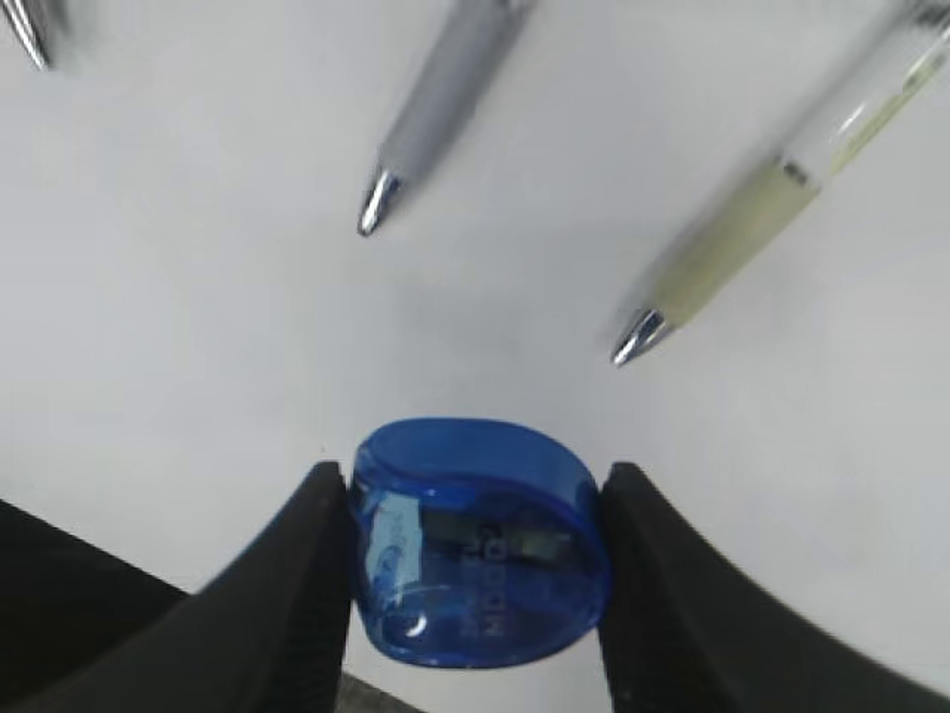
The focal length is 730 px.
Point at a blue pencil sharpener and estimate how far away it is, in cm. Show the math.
Position in the image: (480, 538)
Opposite edges: (472, 419), (488, 668)
Apparent span = sqrt((488 - 472)^2 + (668 - 419)^2) = 250 px
Actual span ≈ 3.7 cm
Depth = focal length * actual span / apparent span = 730 * 3.7 / 250 = 10.8 cm
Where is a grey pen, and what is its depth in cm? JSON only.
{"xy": [431, 110], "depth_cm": 14.9}
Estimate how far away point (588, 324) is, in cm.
17.7
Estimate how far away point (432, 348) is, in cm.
18.1
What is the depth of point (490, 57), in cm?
14.5
